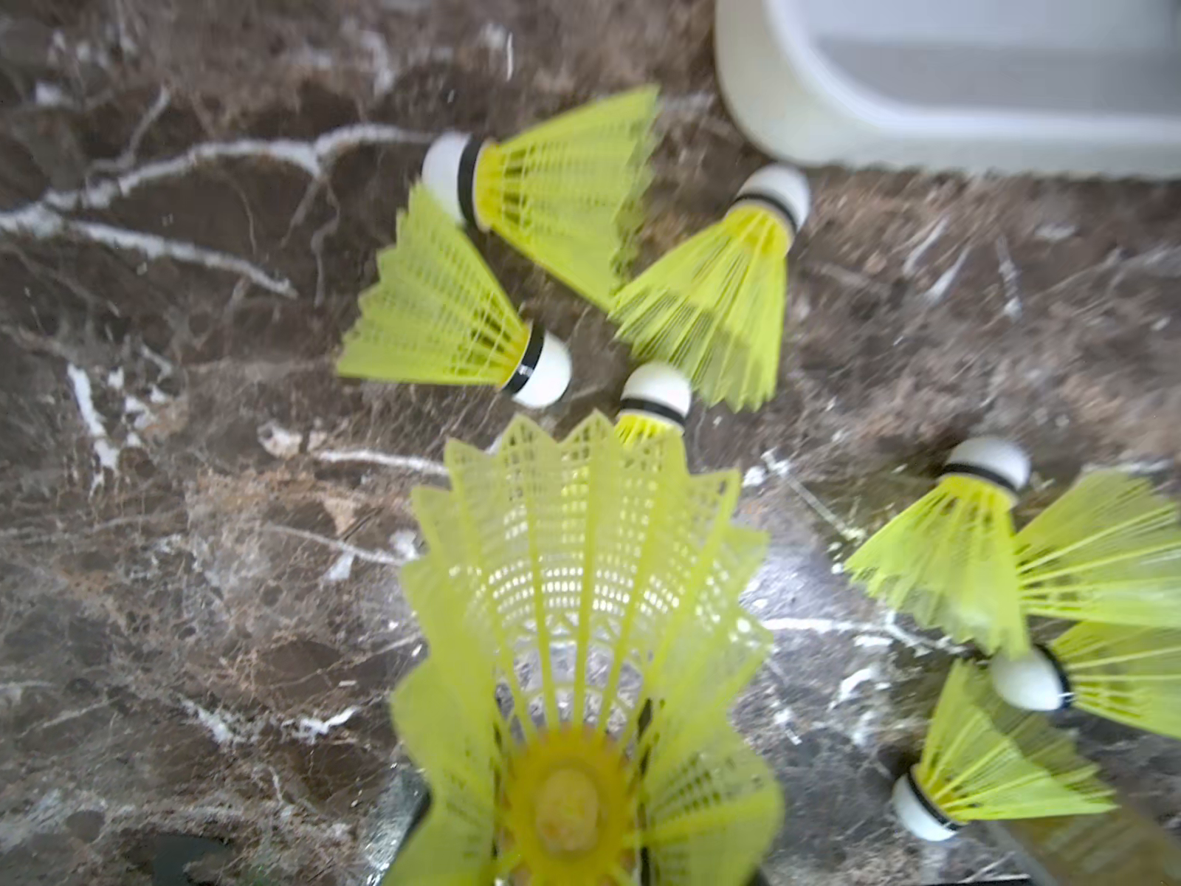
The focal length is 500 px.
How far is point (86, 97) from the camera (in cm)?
17.6
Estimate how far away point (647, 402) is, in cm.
18.6
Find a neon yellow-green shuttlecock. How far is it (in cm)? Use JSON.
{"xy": [1111, 561], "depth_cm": 19.6}
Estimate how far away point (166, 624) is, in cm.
21.4
